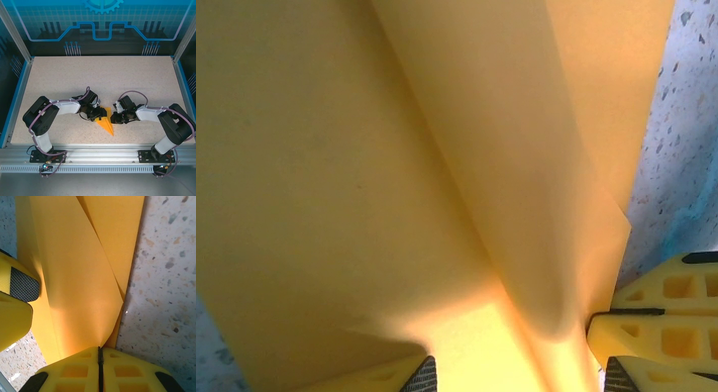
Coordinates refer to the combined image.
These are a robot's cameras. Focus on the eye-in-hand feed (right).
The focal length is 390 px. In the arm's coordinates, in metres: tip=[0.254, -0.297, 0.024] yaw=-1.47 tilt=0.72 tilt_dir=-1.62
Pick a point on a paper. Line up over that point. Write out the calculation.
Paper: at (341, 170)
Going straight down, the gripper lands at: (486, 343)
Offset right in the image ≈ -0.024 m
Offset up in the image ≈ 0.055 m
Image right, in the arm's axes = (cos(yaw), sin(yaw)) = (cos(-1.47), sin(-1.47)) = (0.101, -0.995)
Image up, in the arm's axes = (-sin(yaw), cos(yaw)) = (0.995, 0.101)
Move = offset right × image right + offset up × image up = -0.024 × (0.101, -0.995) + 0.055 × (0.995, 0.101) = (0.052, 0.029) m
New position = tip + move = (0.254, -0.297) + (0.052, 0.029) = (0.306, -0.268) m
Distance to move = √(0.052² + 0.029²) = 0.060 m
Lined up to begin with (within 0.02 m)? 0.060 ≥ 0.02, so no
